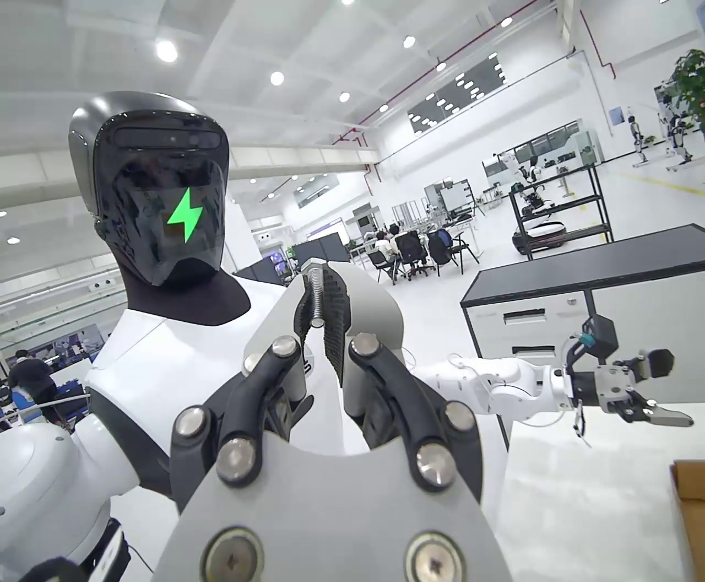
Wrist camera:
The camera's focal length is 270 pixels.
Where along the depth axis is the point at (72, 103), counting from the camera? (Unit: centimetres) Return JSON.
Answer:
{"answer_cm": 296}
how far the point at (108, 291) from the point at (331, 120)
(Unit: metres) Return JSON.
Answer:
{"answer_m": 5.81}
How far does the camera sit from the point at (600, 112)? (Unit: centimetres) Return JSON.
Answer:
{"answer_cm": 423}
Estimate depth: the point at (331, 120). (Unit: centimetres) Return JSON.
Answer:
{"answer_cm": 591}
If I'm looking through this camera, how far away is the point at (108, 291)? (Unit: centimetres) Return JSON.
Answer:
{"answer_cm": 503}
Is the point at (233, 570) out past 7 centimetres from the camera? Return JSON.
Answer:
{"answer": false}
